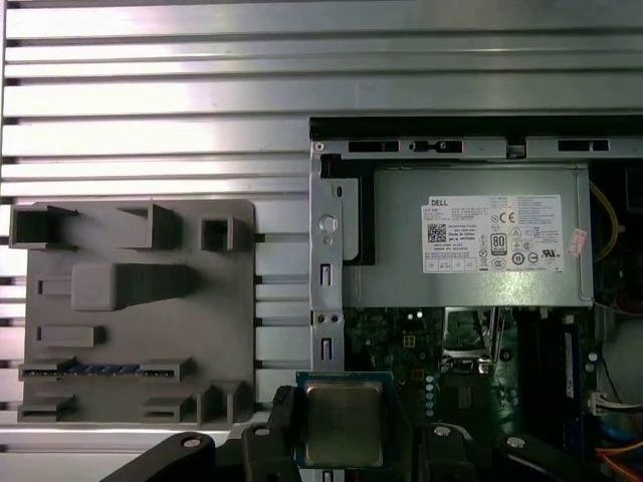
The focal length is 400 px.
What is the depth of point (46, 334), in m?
0.364
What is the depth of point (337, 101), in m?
0.386
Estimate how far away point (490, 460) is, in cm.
10.6
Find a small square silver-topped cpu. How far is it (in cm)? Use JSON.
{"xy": [343, 434], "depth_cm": 14.8}
